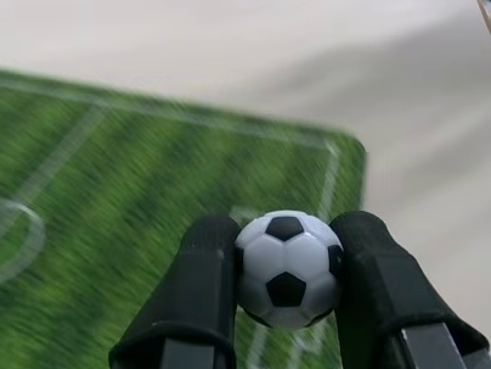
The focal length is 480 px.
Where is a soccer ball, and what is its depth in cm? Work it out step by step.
Location: (289, 252)
Edge pixels: (289, 211), (289, 328)
Apparent size = 328 - 211 = 117 px
Real size ≈ 2.2 cm
Depth = focal length × real size / apparent size = 480 × 2.2 / 117 = 9.0 cm
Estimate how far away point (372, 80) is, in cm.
23.1
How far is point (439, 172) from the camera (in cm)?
18.1
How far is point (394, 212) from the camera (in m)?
0.165
